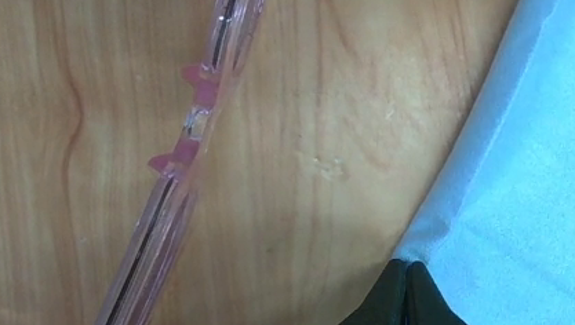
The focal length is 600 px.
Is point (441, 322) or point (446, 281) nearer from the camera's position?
point (441, 322)

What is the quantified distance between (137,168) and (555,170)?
10.7 cm

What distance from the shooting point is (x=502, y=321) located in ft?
0.483

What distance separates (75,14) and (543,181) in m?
0.124

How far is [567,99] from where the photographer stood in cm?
14.8

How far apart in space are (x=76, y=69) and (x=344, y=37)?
6.5 cm

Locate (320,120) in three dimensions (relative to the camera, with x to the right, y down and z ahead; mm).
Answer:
(9, -11, 154)

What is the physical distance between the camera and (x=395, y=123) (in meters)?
0.153

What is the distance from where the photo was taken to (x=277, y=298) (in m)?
0.152

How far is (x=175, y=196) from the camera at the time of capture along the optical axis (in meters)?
0.154

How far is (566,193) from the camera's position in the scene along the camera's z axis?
14.9 cm

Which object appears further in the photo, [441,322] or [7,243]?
[7,243]

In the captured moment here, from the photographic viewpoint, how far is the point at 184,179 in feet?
0.507

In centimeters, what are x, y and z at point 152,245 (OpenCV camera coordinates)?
(-3.2, 2.1, 15.4)

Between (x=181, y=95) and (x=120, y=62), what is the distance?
16 millimetres

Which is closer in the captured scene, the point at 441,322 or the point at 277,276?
the point at 441,322

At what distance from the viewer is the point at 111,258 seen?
15.4 cm

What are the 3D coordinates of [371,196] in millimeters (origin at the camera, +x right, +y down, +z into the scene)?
(22, 9, 152)

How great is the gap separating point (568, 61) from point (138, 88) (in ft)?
0.360

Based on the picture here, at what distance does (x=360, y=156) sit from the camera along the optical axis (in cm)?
15.3

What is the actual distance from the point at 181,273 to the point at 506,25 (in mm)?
106
